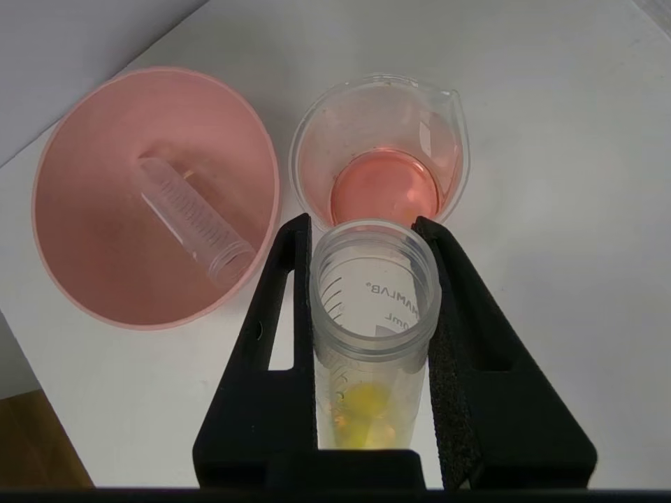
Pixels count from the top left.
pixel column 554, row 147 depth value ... 296 millimeters
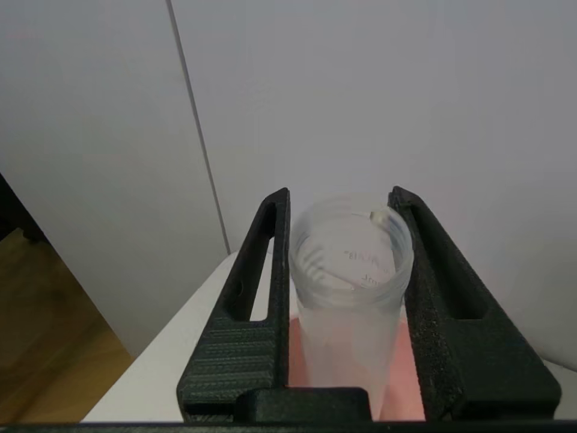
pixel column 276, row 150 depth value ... 280 millimeters
